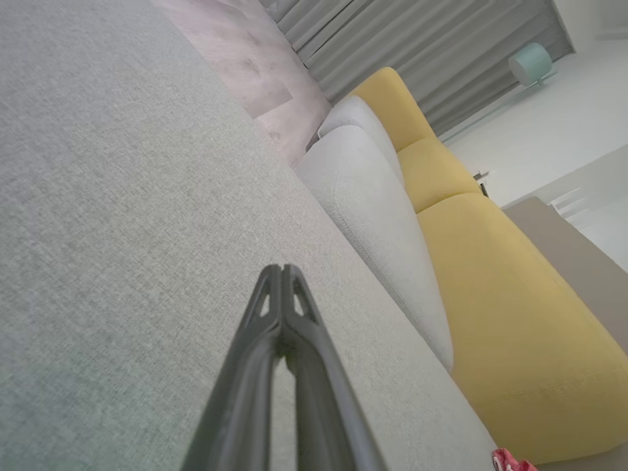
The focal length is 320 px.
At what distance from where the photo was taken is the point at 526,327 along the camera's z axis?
2.790 ft

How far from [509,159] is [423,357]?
7.323 ft

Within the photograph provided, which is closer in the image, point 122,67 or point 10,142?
point 10,142

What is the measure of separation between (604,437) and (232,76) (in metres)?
1.763

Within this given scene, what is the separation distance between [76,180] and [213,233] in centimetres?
8.1

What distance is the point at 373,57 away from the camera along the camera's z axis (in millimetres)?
3270

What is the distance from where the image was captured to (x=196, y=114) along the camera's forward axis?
26.5 cm

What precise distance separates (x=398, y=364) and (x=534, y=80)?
10.728 ft

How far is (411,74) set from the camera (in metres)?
3.301

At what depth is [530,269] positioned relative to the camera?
3.348 ft

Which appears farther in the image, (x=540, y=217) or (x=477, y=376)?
(x=540, y=217)

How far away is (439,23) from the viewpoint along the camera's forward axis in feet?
10.133

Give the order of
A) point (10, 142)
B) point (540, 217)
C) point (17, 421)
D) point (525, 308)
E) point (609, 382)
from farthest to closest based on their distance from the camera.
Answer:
1. point (540, 217)
2. point (525, 308)
3. point (609, 382)
4. point (10, 142)
5. point (17, 421)

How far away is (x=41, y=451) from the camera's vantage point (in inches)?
3.46

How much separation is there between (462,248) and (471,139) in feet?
6.585

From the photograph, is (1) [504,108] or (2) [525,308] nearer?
(2) [525,308]

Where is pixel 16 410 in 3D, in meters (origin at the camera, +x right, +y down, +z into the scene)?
(-0.096, 0.057, 0.087)

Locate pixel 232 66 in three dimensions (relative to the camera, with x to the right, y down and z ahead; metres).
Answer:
(-0.398, -0.828, 1.546)

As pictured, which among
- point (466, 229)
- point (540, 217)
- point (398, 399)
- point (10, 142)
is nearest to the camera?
point (10, 142)

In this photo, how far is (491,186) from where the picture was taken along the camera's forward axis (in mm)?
2102

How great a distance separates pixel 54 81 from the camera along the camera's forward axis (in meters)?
0.161

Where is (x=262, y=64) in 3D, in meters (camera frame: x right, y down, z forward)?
(-0.325, -1.079, 2.016)

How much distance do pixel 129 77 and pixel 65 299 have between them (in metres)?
0.176
